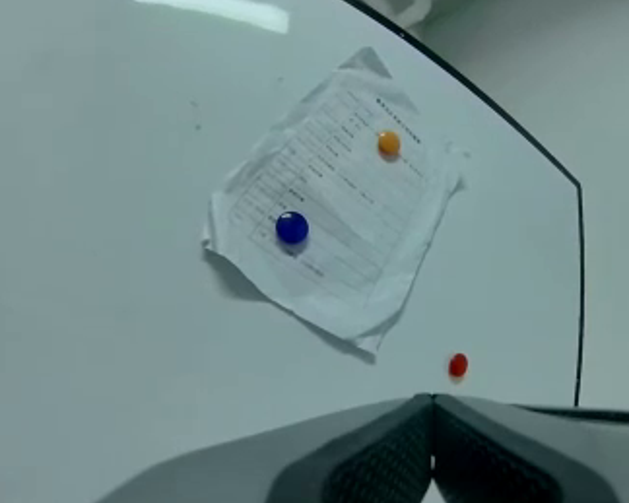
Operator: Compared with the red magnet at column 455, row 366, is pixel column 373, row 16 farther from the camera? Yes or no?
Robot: Yes
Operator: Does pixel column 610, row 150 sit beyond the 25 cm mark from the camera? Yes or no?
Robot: Yes
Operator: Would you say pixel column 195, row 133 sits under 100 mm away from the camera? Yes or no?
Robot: No
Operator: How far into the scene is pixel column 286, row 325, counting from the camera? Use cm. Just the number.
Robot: 26.8
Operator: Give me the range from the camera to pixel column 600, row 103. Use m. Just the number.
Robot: 0.637
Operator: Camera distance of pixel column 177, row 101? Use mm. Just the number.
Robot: 265
